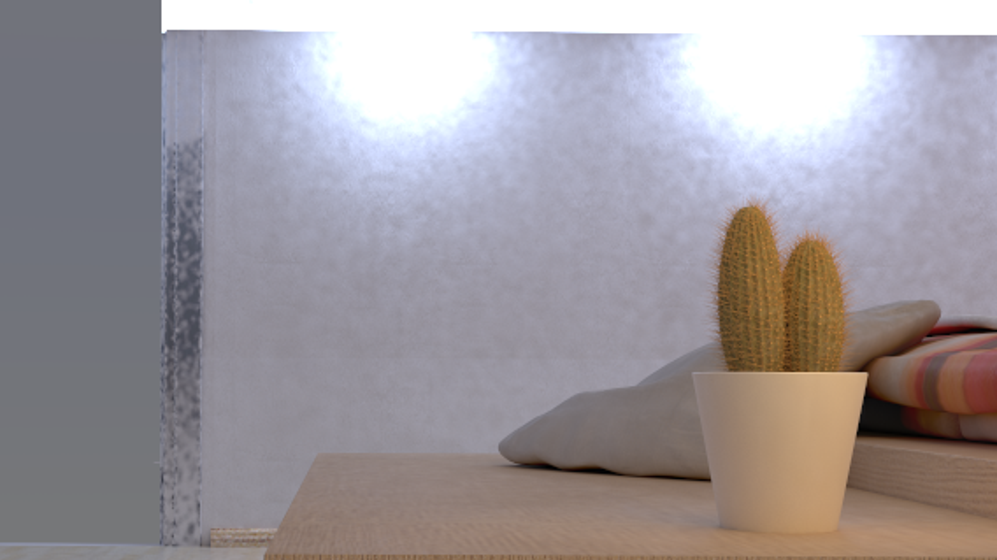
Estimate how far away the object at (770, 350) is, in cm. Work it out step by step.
Endpoints: (808, 234), (751, 531)
Actual span ≈ 25.6 cm
Span in pixels = √((808 - 751)² + (531 - 234)²) = 302 px
Focal length ≈ 1560 px
Depth = focal length × actual span / span in pixels = 1560 × 25.6 / 302 = 132.2 cm
